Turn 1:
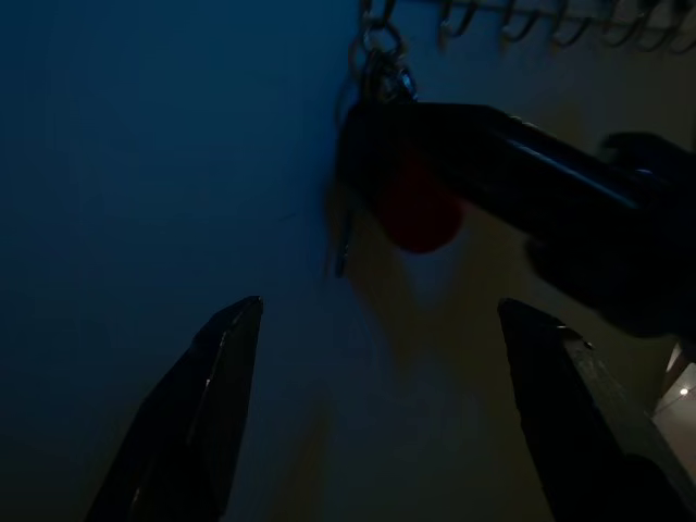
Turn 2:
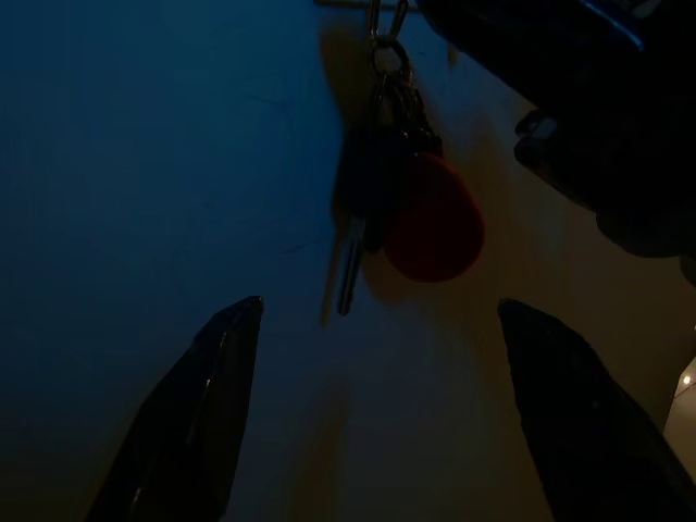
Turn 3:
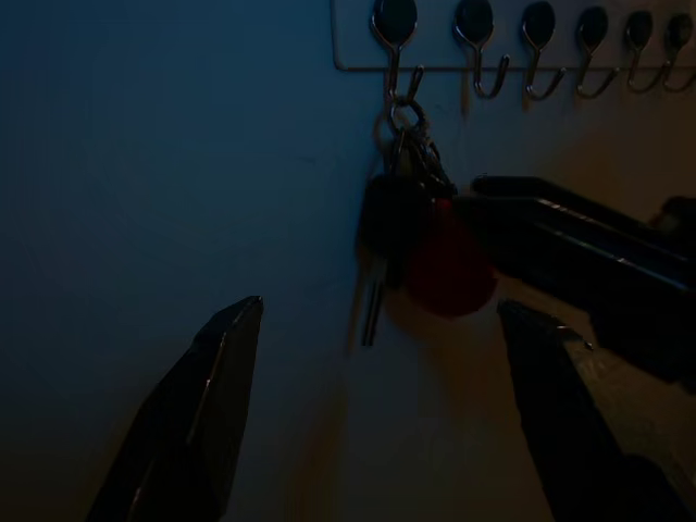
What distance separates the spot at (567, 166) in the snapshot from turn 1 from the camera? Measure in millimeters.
Maybe 125 millimetres.
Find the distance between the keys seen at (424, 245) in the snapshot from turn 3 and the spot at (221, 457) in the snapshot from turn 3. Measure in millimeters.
Looks like 110 millimetres.
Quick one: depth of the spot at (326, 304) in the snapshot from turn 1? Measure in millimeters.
About 184 millimetres.
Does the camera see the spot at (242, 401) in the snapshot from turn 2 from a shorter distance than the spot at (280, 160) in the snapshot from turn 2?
yes
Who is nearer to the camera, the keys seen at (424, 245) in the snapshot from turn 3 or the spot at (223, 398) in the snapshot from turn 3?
That would be the spot at (223, 398) in the snapshot from turn 3.
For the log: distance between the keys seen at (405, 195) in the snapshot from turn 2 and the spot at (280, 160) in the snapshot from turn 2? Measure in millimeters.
I'd say 45 millimetres.
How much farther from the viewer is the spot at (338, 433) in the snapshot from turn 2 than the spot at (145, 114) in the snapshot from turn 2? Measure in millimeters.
Depth difference is 52 millimetres.
